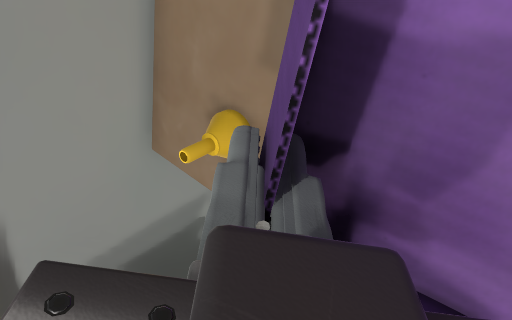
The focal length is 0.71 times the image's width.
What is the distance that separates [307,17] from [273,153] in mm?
40

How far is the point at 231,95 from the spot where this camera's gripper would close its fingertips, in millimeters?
150

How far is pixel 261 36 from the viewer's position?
10.19 inches

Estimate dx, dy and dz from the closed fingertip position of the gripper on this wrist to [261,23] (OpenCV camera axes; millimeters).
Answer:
(1, -94, 97)

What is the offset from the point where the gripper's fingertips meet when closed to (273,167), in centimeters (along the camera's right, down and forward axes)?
(0.2, 0.4, -5.3)

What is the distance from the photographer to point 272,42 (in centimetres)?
25.5

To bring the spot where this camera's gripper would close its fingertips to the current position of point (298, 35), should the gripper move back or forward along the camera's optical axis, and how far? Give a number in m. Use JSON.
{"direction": "back", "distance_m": 0.059}

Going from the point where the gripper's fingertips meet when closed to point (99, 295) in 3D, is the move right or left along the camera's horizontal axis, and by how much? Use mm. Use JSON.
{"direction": "left", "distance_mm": 31}

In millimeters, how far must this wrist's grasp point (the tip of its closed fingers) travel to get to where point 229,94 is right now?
151

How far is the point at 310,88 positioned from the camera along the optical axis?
0.15 m

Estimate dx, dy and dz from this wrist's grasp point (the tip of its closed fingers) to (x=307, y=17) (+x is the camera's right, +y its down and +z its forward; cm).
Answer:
(0.9, -3.3, -7.1)

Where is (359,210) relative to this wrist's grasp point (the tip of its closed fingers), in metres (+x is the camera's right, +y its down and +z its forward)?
(0.042, 0.024, 0.002)

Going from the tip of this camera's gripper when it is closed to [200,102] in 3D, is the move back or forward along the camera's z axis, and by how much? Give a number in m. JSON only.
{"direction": "forward", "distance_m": 0.165}

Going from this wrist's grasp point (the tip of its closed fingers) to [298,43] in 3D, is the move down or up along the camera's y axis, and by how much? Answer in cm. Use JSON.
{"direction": "up", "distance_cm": 2.9}

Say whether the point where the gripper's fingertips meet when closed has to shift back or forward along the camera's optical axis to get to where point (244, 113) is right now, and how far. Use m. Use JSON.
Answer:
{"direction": "forward", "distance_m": 0.137}

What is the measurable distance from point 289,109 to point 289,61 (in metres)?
0.02

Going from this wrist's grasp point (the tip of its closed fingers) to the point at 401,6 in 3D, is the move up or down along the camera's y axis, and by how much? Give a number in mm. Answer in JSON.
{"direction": "up", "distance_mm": 48}

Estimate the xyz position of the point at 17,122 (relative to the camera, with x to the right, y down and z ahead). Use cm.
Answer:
(-18.7, -2.9, 28.7)

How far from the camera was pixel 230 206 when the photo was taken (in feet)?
0.35
